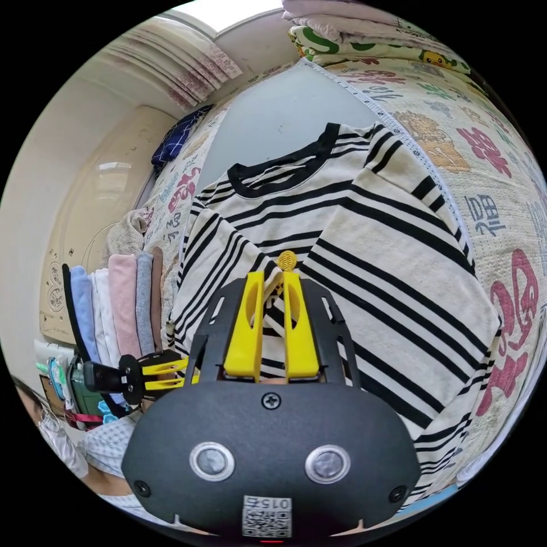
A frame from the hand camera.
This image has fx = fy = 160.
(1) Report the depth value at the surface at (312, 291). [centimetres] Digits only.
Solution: 9.7
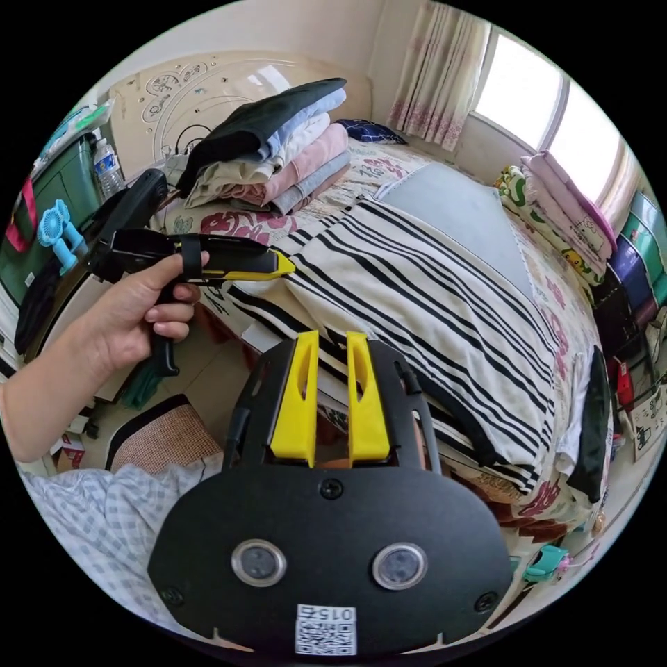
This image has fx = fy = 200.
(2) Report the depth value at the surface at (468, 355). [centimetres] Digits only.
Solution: 22.3
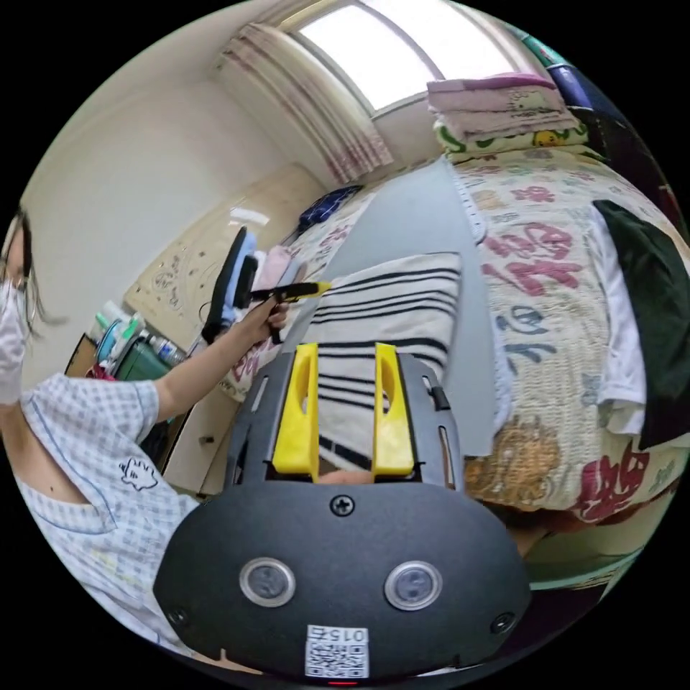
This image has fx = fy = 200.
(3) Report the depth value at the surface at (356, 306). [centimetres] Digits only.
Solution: 40.6
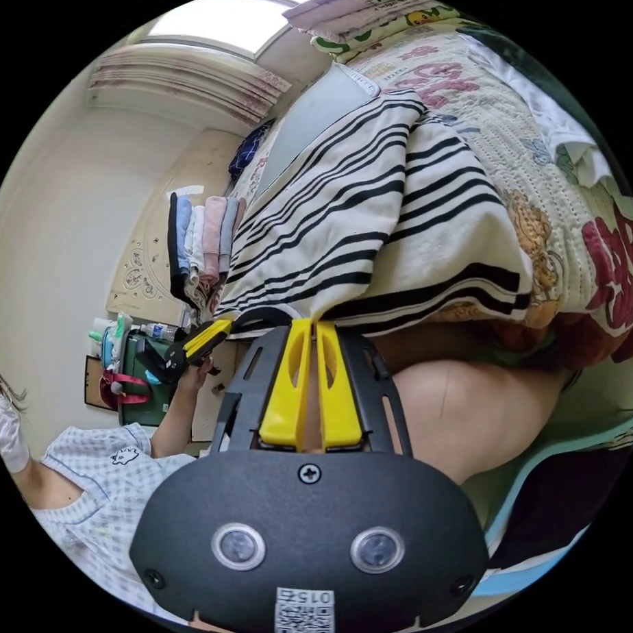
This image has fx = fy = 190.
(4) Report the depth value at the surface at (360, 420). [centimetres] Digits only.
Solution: 6.3
